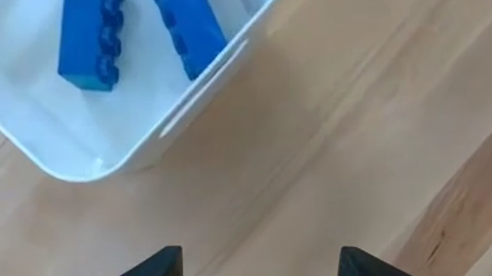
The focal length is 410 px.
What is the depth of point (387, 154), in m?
0.239
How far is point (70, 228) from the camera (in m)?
0.242
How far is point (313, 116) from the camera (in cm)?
24.0
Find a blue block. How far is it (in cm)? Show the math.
Position in the image: (102, 27)
Edges: (62, 25), (119, 29)
Apparent span = √((119 − 62)² + (29 − 25)²) = 57 px
True span ≈ 2.9 cm
Distance from the camera = focal length × true span / apparent span = 410 × 2.9 / 57 = 20.9 cm
